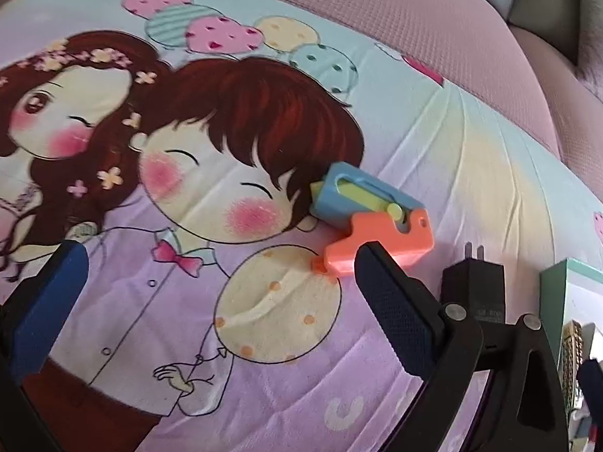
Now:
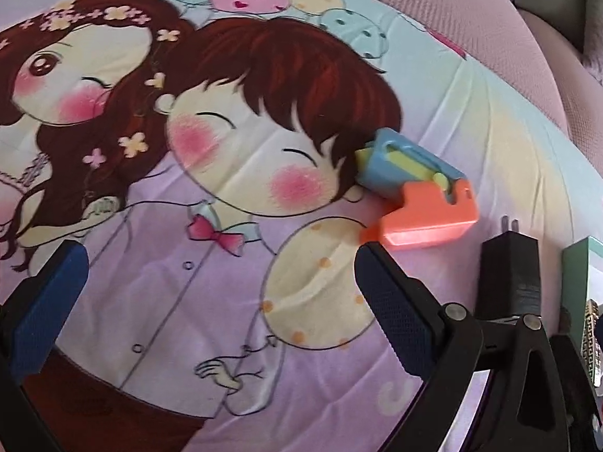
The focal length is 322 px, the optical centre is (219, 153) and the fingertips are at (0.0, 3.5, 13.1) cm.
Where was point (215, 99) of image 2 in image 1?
[183, 137]
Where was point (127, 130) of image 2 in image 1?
[105, 164]
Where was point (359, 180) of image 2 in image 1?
[312, 211]
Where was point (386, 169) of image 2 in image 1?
[337, 201]
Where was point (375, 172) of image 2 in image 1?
[325, 204]
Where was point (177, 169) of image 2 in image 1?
[146, 200]
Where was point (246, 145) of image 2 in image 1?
[207, 179]
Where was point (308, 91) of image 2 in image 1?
[270, 129]
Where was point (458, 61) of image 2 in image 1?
[434, 88]
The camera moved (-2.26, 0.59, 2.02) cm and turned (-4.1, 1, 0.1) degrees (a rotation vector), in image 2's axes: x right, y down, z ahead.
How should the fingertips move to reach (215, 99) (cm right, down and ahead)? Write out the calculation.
Match in image 1: (183, 137)
Lens distortion: small
Corrected for the turn = (183, 137) rotated by (4.1, -1, -0.1) degrees = (177, 114)
Shift in x = 177 − 215 = -38 px
Pixels from centre = 177 − 219 = -42 px
Depth = (focal length × move right − pixels from centre × move ahead) / shift = (322 × (-2.26) − (-42) × 2.02) / (-38) = (-727.72 − (-84.84)) / (-38) = -642.88 / (-38) = 16.9 cm
Right of the camera = (x − centre x) × depth / focal length = (215 − 219) × 16.9 / 322 = -0.2 cm
Down from the camera = (y − centre y) × depth / focal length = (99 − 153) × 16.9 / 322 = -2.8 cm
Offset = (right, down, depth) − fingertips = (-0.2, -2.8, 16.9) − (0.0, 3.5, 13.1) = (-0.2, -6.3, 3.8) cm
Would closing now pinch that exact spot? no
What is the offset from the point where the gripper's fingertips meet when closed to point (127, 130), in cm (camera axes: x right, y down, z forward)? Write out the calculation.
Match in image 1: (105, 164)
Lens distortion: too large to triangulate
Estimated depth ≈ 15.7 cm
Right of the camera = (x − centre x) × depth / focal length = (127 − 219) × 15.7 / 322 = -4.5 cm
Down from the camera = (y − centre y) × depth / focal length = (130 − 153) × 15.7 / 322 = -1.1 cm
Offset = (right, down, depth) − fingertips = (-4.5, -1.1, 15.7) − (0.0, 3.5, 13.1) = (-4.5, -4.6, 2.6) cm
Would closing now pinch that exact spot? no
